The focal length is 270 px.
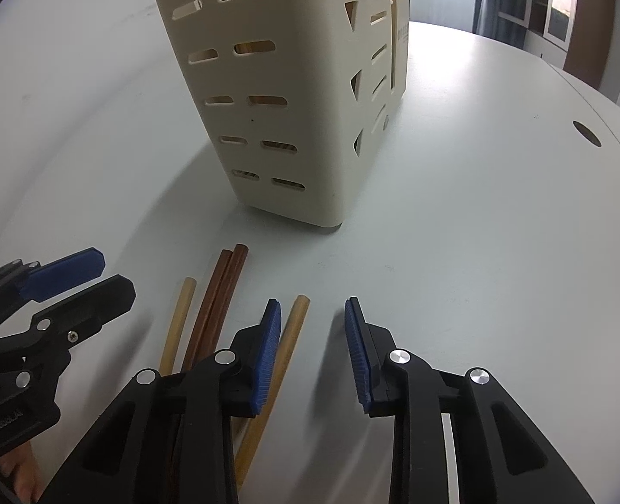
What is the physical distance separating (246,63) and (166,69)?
640 mm

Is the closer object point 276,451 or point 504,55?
point 276,451

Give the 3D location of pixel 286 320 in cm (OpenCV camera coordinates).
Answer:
(-1.1, 3.3, 12.3)

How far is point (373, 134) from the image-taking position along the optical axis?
0.485 ft

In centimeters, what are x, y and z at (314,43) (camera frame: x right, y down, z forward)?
(0.1, -6.2, 6.1)

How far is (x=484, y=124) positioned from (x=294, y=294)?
0.228m

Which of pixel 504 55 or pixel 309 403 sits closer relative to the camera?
pixel 309 403

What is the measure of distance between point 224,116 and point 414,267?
11.5 centimetres

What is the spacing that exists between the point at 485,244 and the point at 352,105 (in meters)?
0.106

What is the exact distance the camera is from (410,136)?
18.3 centimetres

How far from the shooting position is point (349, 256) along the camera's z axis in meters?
0.137

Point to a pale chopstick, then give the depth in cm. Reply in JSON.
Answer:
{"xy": [290, 334], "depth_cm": 11.9}

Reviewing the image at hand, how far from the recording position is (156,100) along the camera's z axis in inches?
12.93

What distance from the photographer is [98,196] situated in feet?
0.686

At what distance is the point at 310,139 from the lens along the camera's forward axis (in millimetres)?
95

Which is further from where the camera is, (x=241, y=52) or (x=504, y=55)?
(x=504, y=55)

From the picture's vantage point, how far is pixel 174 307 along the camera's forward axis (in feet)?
0.439

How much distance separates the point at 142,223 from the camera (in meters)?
0.174

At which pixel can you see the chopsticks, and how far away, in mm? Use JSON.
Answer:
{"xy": [218, 300], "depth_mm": 129}
